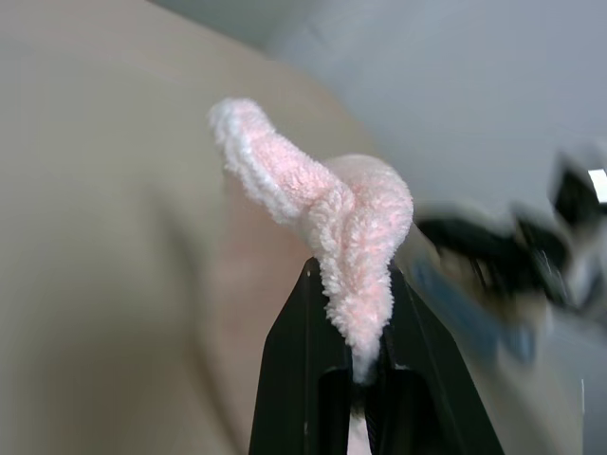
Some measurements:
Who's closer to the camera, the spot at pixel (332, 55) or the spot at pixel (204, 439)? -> The spot at pixel (204, 439), I think.
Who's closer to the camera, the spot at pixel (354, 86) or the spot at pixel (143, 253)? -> The spot at pixel (143, 253), I think.
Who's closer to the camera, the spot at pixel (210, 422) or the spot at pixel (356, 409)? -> The spot at pixel (356, 409), I think.
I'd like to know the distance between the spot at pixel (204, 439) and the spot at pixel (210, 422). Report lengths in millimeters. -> About 8 millimetres apart.
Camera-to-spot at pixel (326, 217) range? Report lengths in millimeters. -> Approximately 78 millimetres.
